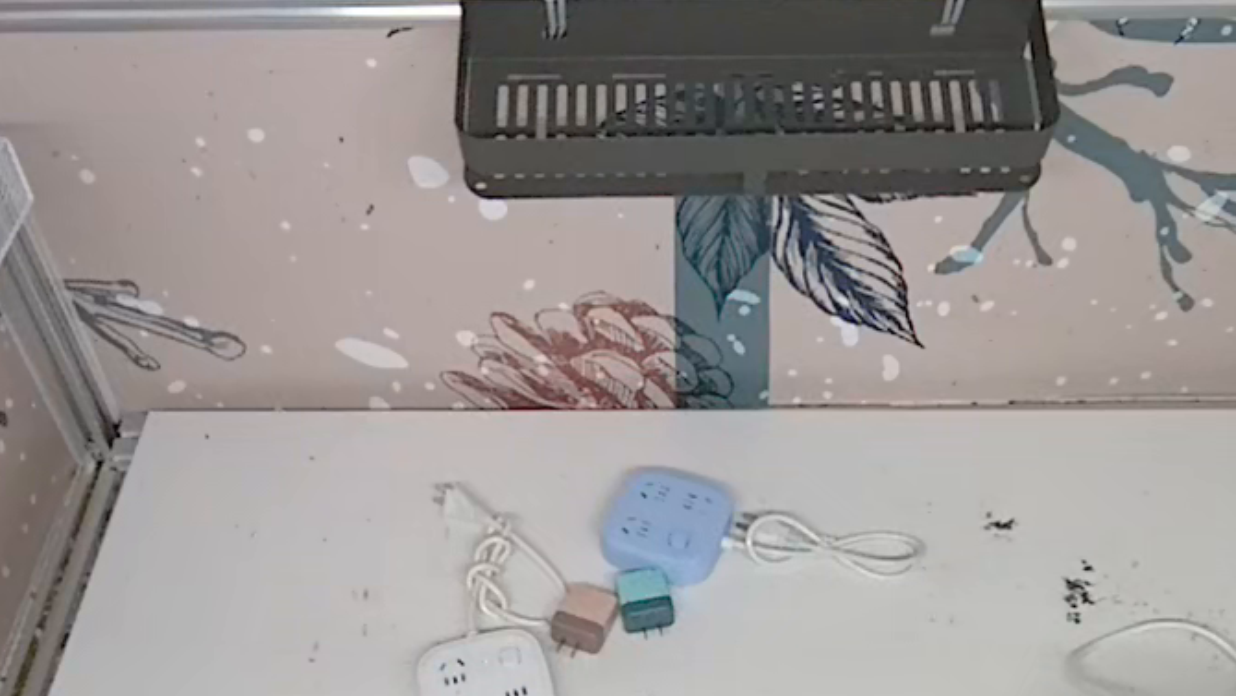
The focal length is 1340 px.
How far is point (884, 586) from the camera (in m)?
1.115
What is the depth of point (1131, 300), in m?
1.197
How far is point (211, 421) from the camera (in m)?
1.254
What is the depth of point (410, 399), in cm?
126.7
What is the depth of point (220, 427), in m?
1.246
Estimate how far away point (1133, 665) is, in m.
1.060
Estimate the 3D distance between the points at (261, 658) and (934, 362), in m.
0.648
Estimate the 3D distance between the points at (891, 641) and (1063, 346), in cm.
35.1
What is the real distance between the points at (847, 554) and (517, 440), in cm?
33.3
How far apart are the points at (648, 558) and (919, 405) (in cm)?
33.5
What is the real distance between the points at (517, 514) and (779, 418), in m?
0.282
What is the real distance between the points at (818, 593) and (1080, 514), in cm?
24.4
